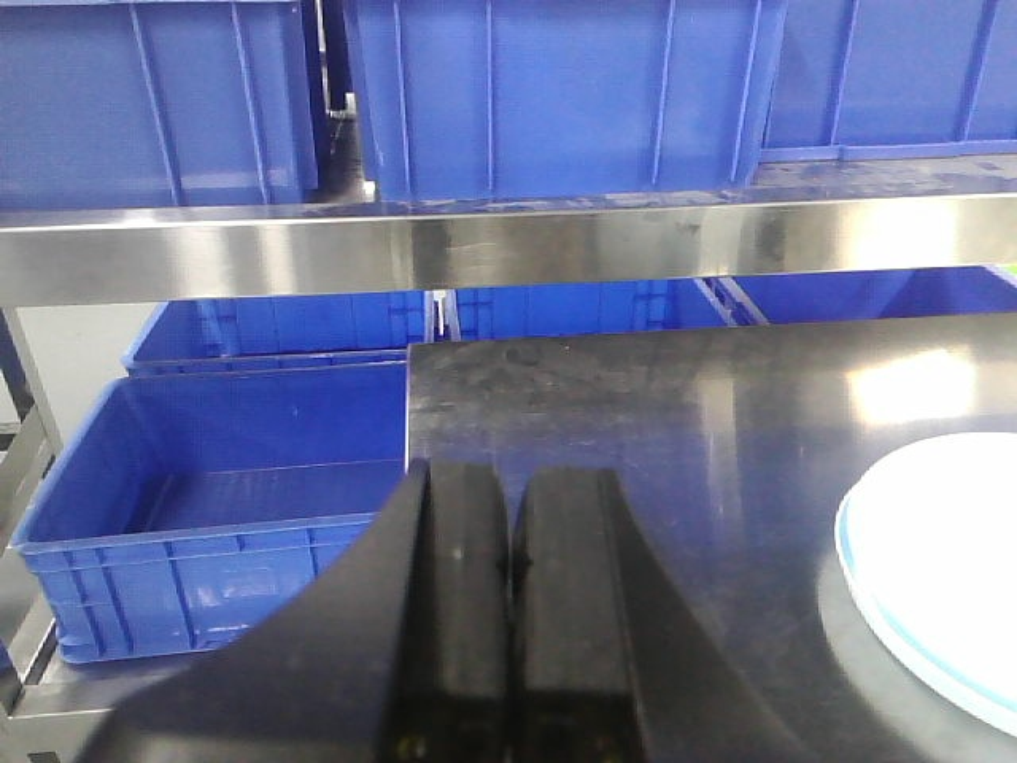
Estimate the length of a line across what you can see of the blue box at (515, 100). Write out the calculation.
Physical span ≈ 31.8 cm
Opposite edges: (358, 100), (768, 100)
Apparent span = 768 - 358 = 410 px
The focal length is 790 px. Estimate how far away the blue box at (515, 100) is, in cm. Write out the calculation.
Distance = focal length * physical span / apparent span = 790 * 31.8 / 410 = 61.3 cm
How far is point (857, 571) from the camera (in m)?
0.38
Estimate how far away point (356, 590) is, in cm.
8.2
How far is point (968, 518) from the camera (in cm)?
42.9
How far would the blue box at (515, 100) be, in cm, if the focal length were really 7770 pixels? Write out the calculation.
Distance = focal length * physical span / apparent span = 7770 * 31.8 / 410 = 602.6 cm
